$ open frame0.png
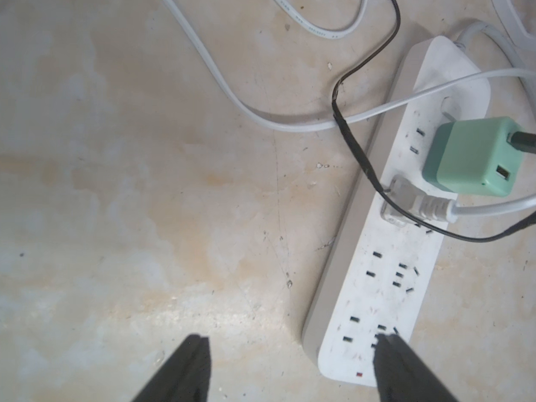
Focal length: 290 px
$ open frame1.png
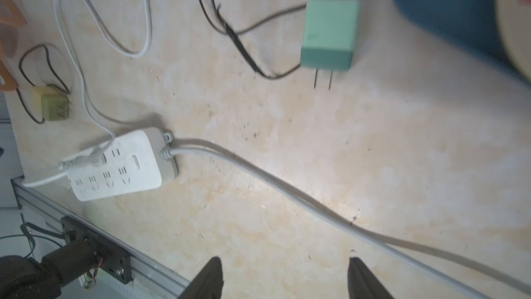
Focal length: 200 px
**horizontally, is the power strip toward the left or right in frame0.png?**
right

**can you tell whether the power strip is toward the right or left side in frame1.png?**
left

